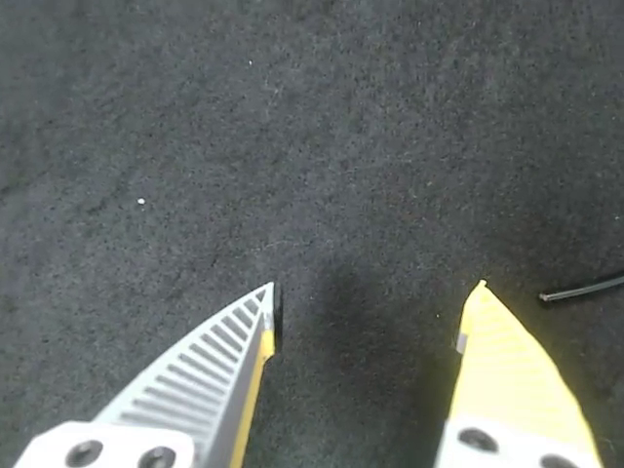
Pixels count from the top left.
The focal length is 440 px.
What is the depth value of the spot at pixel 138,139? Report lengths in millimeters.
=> 158
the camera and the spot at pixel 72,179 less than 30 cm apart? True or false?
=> True
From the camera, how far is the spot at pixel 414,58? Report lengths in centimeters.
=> 16.2
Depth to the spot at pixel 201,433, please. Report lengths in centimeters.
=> 7.9
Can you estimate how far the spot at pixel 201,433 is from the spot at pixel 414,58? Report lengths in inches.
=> 5.6
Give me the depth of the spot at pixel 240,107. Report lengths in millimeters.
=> 160
